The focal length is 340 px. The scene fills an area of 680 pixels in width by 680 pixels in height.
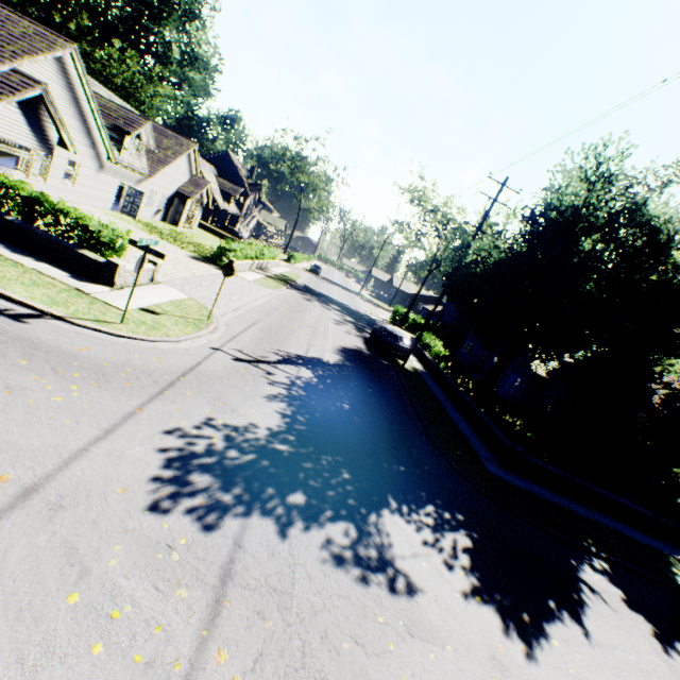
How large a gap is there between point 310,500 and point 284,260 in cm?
5362

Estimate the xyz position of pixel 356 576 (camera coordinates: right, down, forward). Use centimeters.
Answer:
(26, 375, 539)

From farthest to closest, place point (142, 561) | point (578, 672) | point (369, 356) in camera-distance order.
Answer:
point (369, 356), point (578, 672), point (142, 561)

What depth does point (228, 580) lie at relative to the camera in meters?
4.41

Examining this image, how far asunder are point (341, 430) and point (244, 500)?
4.31 metres

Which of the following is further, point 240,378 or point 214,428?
point 240,378

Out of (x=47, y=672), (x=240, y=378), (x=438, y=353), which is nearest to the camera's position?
(x=47, y=672)

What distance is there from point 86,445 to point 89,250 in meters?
9.23

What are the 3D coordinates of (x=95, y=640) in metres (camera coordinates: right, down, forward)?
(-2.38, 2.91, 3.30)

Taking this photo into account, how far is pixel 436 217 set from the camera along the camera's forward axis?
3984cm

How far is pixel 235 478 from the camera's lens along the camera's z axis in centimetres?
611

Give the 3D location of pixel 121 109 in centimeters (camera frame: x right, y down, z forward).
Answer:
(-1530, -1612, 2383)

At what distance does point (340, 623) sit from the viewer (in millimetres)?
4578

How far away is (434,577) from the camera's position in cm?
612

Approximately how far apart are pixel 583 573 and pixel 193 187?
125 feet

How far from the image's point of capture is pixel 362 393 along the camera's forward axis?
13586 mm

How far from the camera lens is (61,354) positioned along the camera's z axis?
7.07 metres

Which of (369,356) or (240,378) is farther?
(369,356)

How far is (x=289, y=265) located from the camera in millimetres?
53781

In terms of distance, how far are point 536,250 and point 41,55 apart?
78.4ft

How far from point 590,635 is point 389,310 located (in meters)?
57.4

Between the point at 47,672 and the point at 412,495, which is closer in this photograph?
the point at 47,672

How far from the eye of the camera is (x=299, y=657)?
13.1 ft
